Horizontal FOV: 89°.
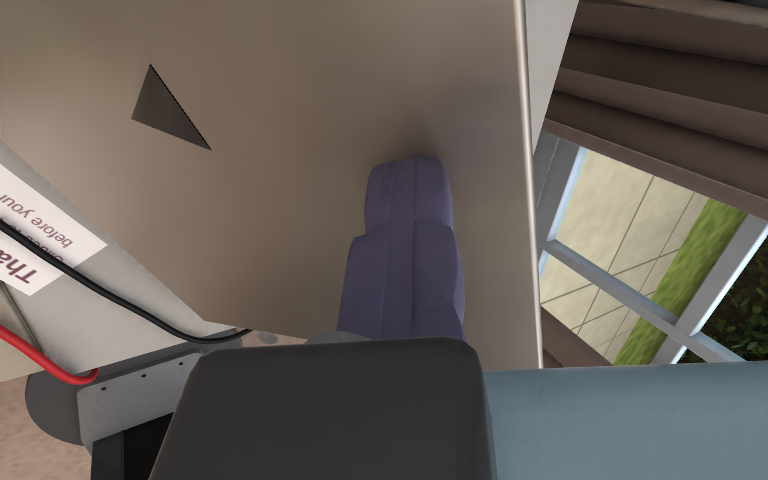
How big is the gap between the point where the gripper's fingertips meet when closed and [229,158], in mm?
70

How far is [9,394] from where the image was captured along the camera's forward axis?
40.71 inches

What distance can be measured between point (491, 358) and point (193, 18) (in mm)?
178

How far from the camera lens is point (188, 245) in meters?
0.207

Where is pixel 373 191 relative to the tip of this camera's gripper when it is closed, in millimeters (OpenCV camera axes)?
(-12, 5, -11)

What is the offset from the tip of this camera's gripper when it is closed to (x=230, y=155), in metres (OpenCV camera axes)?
(-0.064, -0.012, 0.024)

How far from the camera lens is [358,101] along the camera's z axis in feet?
0.349

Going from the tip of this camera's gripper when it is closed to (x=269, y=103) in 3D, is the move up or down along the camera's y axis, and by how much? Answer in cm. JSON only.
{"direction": "up", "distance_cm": 2.3}

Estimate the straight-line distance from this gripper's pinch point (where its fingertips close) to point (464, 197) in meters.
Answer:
0.017

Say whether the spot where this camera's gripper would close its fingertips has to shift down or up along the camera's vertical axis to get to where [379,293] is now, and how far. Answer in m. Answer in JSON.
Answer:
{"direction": "down", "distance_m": 0.029}

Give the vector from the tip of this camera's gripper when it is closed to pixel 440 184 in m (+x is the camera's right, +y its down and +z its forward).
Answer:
(0.006, 0.004, -0.016)

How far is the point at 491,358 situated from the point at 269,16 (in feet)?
0.551

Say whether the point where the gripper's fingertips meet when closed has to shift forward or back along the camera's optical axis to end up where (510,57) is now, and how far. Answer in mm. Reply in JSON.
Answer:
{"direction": "back", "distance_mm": 32}

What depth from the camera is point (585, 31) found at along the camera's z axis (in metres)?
0.979

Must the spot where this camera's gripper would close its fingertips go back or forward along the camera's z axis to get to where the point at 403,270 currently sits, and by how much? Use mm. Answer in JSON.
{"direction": "back", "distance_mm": 30}

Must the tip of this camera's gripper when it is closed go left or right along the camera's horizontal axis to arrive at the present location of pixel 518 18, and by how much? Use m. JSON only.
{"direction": "right", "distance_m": 0.018}

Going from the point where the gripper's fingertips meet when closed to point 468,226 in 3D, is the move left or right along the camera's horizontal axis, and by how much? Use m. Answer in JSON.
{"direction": "right", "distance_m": 0.019}

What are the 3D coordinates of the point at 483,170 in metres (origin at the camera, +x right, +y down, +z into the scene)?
(0.028, -0.019, 0.110)

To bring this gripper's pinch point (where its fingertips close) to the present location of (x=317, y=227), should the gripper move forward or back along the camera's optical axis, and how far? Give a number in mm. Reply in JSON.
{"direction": "forward", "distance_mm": 40}

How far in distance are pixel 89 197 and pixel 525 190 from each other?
21.3 cm
